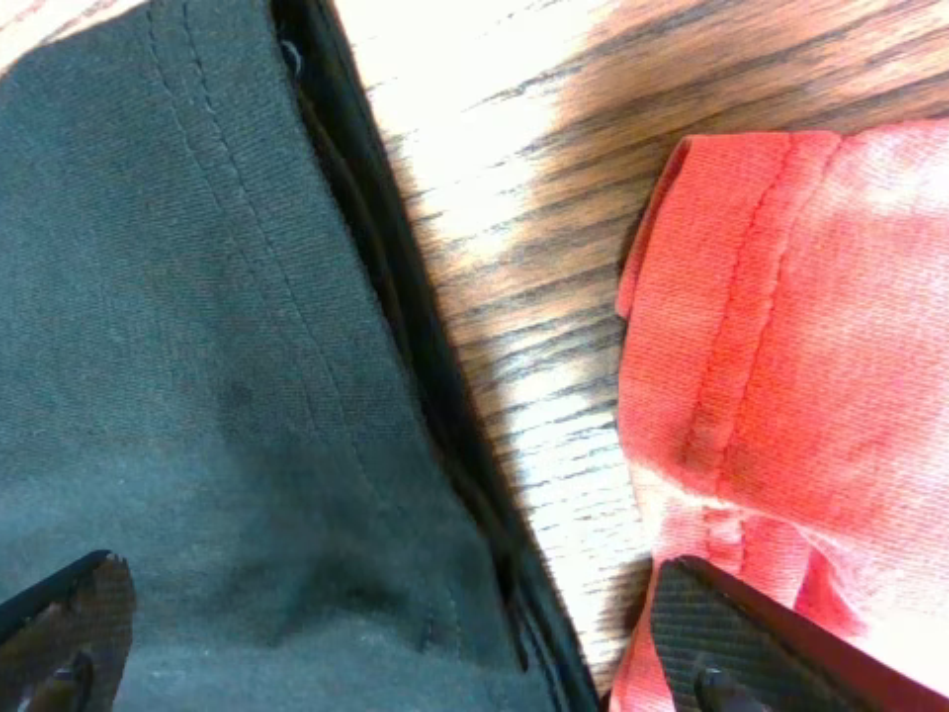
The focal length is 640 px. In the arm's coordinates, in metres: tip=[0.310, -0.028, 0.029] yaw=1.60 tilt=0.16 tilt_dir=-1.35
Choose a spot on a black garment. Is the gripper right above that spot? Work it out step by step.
Black garment: at (84, 358)
Going straight down, the gripper lands at: (419, 459)
Error right in the picture: about -0.072 m
Error up in the picture: about 0.013 m
Picture right, in the arm's axes = (cos(yaw), sin(yaw)) = (cos(1.60), sin(1.60)) = (-0.029, 1.000)
Picture up, in the arm's axes = (-sin(yaw), cos(yaw)) = (-1.000, -0.029)
Move = error right * picture right + error up * picture up = -0.072 * (-0.029, 1.000) + 0.013 * (-1.000, -0.029) = (-0.011, -0.072) m
New position = tip + move = (0.310, -0.028) + (-0.011, -0.072) = (0.299, -0.100) m
Length of the move = sqrt((-0.011)^2 + (-0.072)^2) = 0.073 m
Lined up (within 0.02 m)? 0.073 >= 0.02, so no
